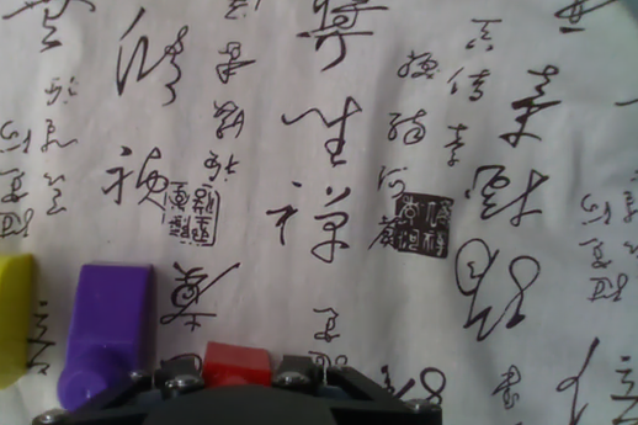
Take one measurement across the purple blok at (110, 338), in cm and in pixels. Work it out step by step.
Real size ≈ 3.7 cm
Endpoints: (70, 330), (149, 346)
Size in the image = sqrt((149 - 70)^2 + (346 - 330)^2) = 81 px
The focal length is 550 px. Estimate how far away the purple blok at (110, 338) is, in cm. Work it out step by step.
Distance = focal length * real size / size in the image = 550 * 3.7 / 81 = 25.1 cm
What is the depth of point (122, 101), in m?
0.279
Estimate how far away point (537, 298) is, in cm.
28.2
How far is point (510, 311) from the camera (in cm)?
28.2
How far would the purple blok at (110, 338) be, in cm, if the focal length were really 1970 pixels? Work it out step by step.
Distance = focal length * real size / size in the image = 1970 * 3.7 / 81 = 90.0 cm
